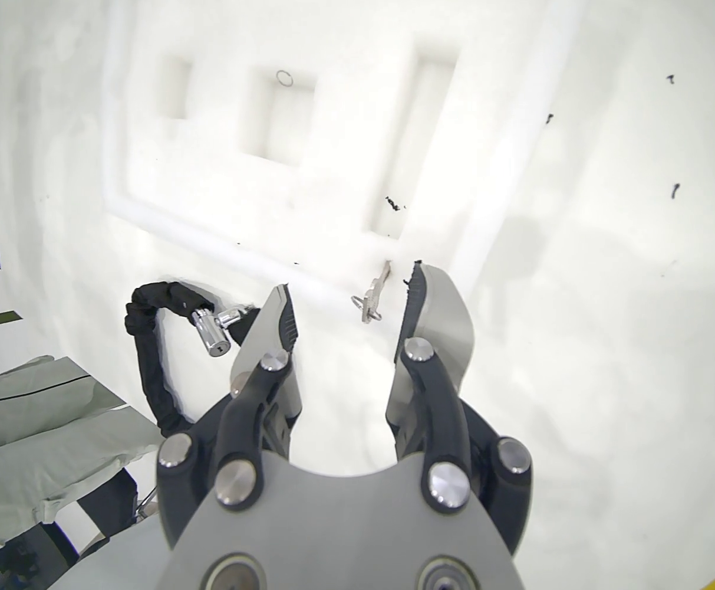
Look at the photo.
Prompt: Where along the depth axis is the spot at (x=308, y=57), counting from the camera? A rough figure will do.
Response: roughly 6 inches

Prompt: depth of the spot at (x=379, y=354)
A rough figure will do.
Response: roughly 9 inches

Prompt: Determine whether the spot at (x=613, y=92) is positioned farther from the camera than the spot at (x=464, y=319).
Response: yes

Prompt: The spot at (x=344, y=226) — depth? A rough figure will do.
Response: roughly 7 inches

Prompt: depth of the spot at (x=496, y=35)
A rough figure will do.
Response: roughly 5 inches

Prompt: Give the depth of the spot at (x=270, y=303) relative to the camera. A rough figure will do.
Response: roughly 5 inches

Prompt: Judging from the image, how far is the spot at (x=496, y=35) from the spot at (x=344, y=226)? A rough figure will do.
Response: roughly 5 inches

